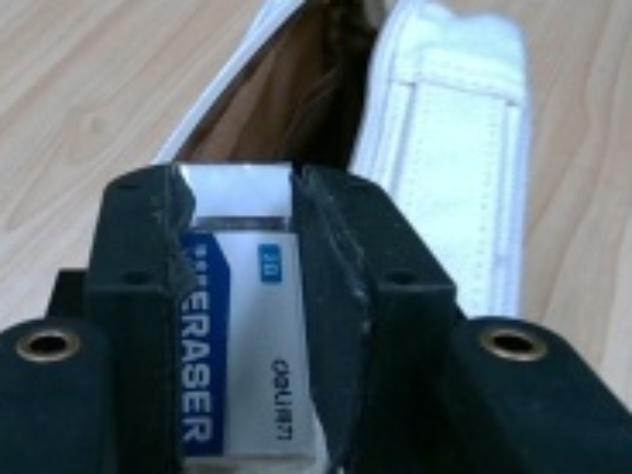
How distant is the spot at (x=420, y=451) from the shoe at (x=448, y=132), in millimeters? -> around 95 mm
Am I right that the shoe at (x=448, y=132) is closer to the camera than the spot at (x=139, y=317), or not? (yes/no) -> no
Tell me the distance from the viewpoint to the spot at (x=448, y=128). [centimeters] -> around 17.0 cm
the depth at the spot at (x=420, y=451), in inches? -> around 3.5 in
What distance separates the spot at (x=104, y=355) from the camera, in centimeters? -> around 7.3 cm
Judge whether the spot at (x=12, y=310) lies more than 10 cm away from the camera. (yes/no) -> yes
